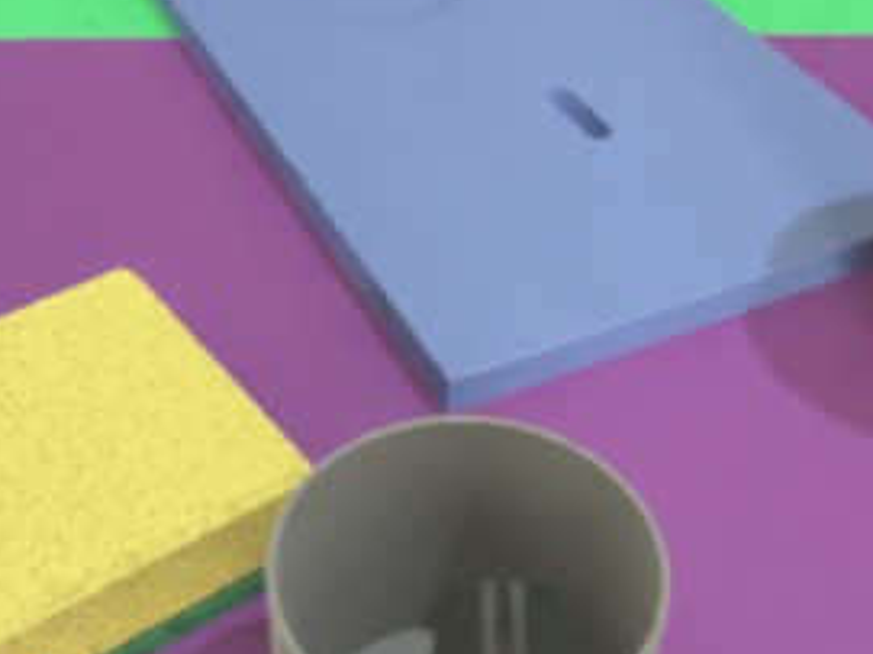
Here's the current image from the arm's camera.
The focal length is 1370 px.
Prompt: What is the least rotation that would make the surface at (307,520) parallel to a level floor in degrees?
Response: 89

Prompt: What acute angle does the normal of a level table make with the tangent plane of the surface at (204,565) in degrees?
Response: 0

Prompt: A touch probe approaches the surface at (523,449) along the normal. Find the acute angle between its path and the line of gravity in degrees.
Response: 89

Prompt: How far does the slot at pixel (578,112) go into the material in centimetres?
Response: 0.5

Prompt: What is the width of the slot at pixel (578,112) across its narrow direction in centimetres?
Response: 0.7

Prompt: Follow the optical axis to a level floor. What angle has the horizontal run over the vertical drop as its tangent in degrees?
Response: 48

